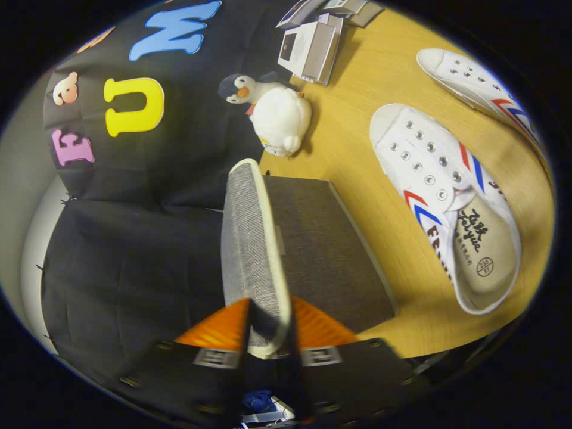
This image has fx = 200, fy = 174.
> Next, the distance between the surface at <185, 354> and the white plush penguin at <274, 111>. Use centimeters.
around 44.9 cm
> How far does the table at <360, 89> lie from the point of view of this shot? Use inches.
around 9.8 in
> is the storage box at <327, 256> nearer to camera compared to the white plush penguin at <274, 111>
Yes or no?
yes
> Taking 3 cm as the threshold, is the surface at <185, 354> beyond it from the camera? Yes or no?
yes
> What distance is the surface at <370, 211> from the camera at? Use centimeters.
around 27.0 cm
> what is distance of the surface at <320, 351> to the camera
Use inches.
around 2.6 in
